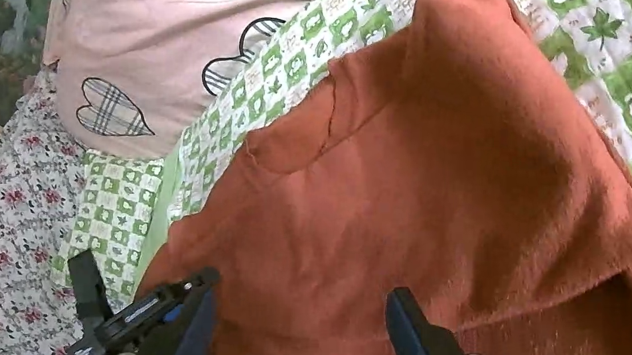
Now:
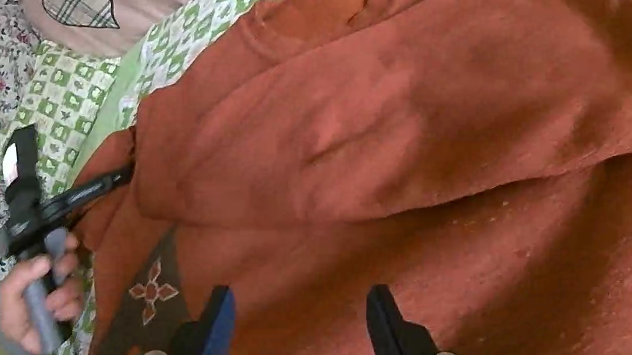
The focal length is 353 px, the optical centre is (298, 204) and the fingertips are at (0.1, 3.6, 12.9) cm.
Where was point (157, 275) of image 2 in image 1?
out of view
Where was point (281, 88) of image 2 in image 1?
[282, 215]
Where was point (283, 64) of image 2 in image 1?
[278, 191]
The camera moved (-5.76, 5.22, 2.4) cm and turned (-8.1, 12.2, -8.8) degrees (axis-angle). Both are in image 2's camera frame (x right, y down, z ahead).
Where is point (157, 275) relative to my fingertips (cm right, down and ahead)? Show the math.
Same point in image 1: out of view, so can't triangulate
Depth ≈ 27.1 cm
Right of the camera ≈ -11.7 cm
Down from the camera ≈ 5.9 cm
From the fingertips = (right, down, depth) - fingertips = (-11.7, 5.9, 27.1) - (0.1, 3.6, 12.9) = (-11.8, 2.3, 14.2) cm
Would closing now pinch that exact spot? no
